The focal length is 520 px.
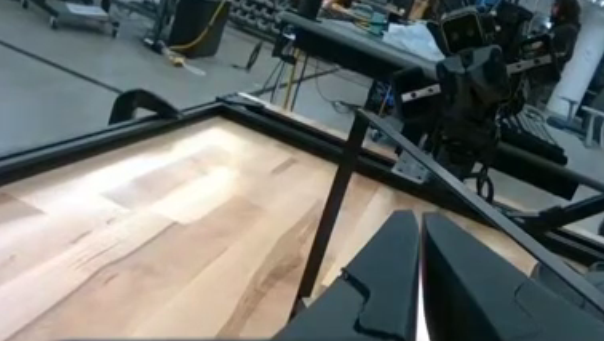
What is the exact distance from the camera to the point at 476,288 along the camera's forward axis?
6.9 cm

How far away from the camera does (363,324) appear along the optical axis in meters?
0.061

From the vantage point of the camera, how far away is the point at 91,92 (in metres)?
2.509

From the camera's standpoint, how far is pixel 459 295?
71mm

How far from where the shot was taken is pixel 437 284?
0.274ft

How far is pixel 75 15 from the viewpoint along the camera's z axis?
3342 millimetres

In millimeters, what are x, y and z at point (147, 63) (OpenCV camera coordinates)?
(-853, -605, 3011)

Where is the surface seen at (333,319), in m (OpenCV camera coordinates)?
(0.004, 0.017, 0.062)

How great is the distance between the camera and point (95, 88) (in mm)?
2530

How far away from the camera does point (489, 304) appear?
0.064 meters

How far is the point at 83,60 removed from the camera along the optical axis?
9.210 feet
